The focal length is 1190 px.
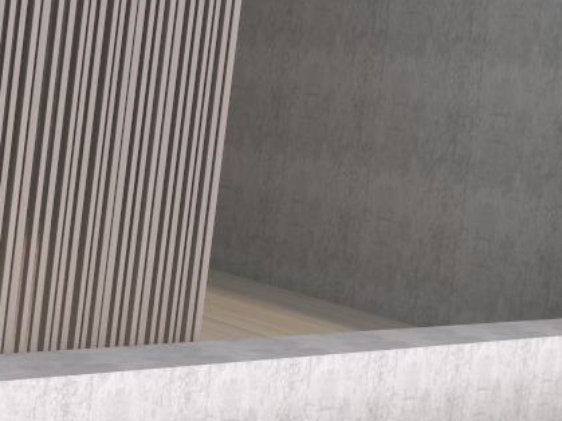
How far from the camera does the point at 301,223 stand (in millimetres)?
5550

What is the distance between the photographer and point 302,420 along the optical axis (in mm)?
2912

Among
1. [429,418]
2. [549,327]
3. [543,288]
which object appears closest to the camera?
[429,418]

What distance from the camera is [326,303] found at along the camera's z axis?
17.6ft

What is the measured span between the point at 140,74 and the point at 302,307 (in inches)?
103

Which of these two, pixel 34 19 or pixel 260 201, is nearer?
pixel 34 19

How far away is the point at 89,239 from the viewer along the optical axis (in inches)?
103

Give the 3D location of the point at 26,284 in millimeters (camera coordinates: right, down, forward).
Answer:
(-544, 161, 2513)

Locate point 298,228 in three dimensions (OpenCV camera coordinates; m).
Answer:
(0.08, 0.08, 5.56)

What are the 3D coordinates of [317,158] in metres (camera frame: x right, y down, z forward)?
(0.16, -0.24, 5.49)

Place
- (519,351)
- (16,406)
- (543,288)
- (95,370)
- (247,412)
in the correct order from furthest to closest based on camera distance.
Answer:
(543,288) > (519,351) > (247,412) > (95,370) > (16,406)

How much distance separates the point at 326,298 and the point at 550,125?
1.32 m

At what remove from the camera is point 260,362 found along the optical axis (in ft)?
9.10

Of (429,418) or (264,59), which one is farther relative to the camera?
(264,59)

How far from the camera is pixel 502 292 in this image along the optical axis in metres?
4.83

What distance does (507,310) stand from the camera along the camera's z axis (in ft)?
15.8

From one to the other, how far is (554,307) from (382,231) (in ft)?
2.81

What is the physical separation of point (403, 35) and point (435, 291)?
1.10 m

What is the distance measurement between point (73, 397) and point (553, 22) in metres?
2.95

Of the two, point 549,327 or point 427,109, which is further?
point 427,109

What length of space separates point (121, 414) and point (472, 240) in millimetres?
2692

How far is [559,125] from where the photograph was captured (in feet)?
15.3

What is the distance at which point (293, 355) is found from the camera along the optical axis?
2.87m
